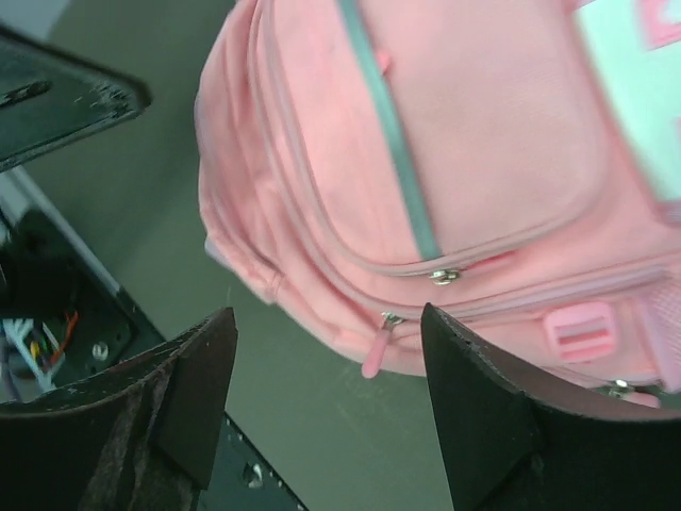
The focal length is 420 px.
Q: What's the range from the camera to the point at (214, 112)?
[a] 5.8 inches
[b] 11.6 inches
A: b
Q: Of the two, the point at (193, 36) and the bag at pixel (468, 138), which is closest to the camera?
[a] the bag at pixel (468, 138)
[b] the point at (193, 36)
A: a
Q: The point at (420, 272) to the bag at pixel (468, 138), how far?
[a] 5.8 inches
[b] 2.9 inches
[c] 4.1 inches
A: b
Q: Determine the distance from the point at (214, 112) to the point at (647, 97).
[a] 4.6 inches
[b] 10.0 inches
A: b
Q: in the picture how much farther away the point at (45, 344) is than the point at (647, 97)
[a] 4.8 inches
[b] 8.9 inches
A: b
